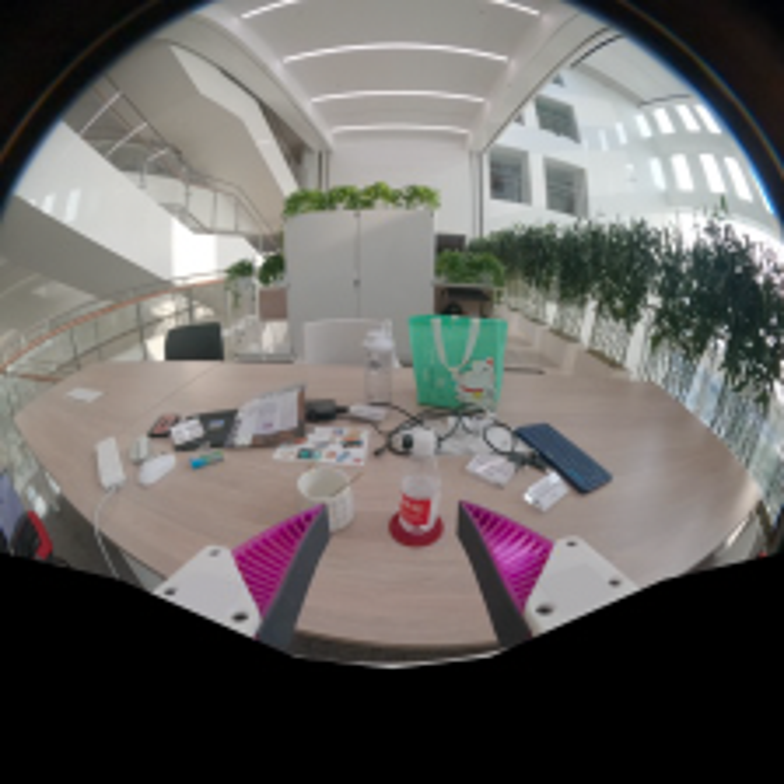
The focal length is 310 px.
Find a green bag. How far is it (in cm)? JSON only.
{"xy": [460, 362], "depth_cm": 80.2}
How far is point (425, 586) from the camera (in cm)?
36.0
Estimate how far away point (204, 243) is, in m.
3.93
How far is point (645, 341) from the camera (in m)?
2.04
